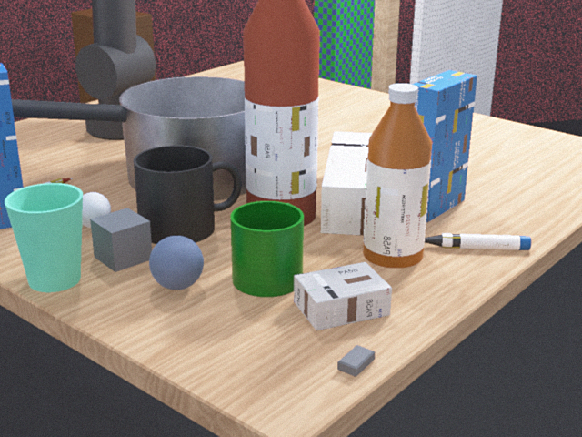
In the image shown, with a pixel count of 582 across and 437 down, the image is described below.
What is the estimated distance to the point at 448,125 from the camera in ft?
3.293

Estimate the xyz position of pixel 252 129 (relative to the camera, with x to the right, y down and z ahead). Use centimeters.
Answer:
(-4.5, -10.4, 97.5)

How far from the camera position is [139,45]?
130.3 cm

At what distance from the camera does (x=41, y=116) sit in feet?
3.387

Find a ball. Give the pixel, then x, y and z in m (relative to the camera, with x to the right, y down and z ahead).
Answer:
[94, 207], at (-0.234, -0.014, 0.990)

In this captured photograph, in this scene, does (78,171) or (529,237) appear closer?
(529,237)

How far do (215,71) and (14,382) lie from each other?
1.123 m

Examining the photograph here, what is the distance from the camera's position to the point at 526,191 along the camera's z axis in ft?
3.692

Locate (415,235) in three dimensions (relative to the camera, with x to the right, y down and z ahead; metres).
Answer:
(0.136, 0.018, 0.913)

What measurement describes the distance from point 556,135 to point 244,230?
70.5 cm

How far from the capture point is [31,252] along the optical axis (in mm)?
846

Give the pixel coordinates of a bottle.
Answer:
(397, 184)

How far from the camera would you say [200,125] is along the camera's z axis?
1041mm

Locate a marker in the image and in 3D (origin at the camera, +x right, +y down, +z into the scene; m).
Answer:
[480, 241], at (0.219, 0.027, 0.958)

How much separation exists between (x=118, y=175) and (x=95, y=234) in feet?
0.858

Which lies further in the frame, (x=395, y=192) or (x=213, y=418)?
(x=395, y=192)

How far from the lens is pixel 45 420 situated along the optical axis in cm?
212.8

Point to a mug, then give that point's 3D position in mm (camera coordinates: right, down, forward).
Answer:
(266, 250), at (-24, 33, 841)

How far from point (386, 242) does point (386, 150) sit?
0.348 ft

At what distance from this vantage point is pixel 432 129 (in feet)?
3.228
